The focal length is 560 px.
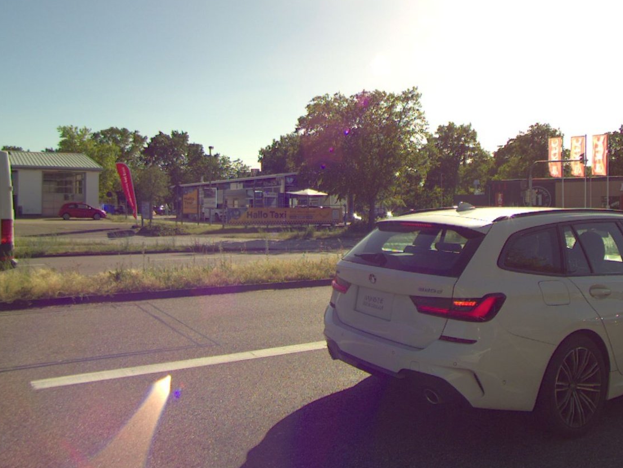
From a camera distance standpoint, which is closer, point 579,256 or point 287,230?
point 579,256

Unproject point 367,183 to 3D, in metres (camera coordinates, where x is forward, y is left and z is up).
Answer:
(31.57, -3.16, 2.77)

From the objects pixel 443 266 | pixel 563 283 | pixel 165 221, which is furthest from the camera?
pixel 165 221

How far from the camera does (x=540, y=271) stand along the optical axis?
3.71 meters

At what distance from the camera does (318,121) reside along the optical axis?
1209 inches

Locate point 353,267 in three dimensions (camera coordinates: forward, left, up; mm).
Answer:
(4006, -300, -228)

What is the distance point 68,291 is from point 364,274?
571 centimetres

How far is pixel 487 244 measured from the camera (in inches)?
143

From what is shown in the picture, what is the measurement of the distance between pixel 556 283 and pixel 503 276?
0.44 meters

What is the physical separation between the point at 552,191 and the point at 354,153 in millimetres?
55443

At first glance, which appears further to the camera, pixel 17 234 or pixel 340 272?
pixel 17 234

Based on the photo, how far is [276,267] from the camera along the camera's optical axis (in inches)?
402

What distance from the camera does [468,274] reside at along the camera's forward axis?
345 cm

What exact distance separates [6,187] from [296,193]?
117ft

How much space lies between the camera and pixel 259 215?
34895mm

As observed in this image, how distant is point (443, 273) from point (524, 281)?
1.81 feet

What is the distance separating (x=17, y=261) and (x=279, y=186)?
145ft

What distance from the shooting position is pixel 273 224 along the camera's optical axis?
34.4 metres

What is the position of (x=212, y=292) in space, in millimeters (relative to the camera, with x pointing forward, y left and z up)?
(8987, 1591, -907)

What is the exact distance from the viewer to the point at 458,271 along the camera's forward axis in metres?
3.43

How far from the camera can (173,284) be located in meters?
8.84

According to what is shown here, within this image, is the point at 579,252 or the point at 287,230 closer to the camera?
the point at 579,252

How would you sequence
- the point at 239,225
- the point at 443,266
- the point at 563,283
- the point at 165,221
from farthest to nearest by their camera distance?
1. the point at 239,225
2. the point at 165,221
3. the point at 563,283
4. the point at 443,266
